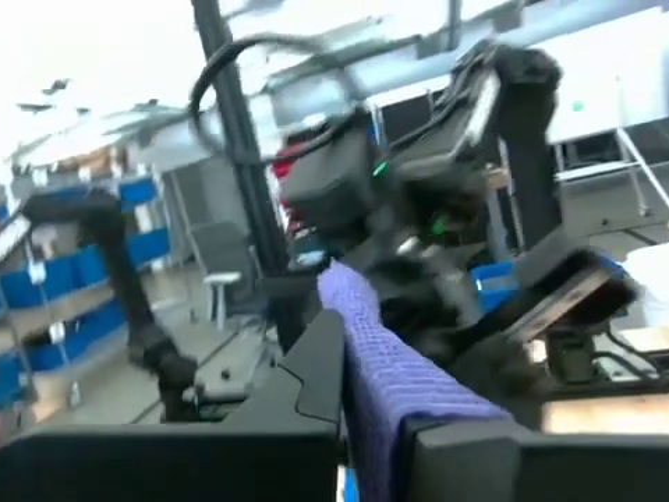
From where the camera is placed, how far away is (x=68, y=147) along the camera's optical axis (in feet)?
12.11

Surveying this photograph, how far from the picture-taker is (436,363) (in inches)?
8.61

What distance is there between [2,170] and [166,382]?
140.47 inches

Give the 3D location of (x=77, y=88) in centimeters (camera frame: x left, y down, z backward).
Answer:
(216.2, -136.5, -361.4)

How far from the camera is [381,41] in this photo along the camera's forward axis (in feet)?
13.46

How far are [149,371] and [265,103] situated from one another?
13.737ft

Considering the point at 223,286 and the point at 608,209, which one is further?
the point at 608,209

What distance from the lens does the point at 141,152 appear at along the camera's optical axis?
4.13 metres

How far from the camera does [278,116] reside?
179.03 inches

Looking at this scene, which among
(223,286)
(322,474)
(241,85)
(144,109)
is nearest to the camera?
(322,474)

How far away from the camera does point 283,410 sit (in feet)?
0.20

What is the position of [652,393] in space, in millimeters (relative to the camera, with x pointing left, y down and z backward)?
(-371, 167, -552)

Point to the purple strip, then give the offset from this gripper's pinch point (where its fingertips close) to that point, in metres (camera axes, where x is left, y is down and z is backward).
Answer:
[372,366], offset (-0.004, 0.001, 0.030)

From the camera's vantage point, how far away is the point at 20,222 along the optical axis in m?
0.57

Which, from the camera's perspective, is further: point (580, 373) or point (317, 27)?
point (317, 27)

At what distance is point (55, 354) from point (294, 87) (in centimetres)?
318.4

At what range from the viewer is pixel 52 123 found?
11.831 feet

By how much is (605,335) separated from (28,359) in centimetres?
355.3
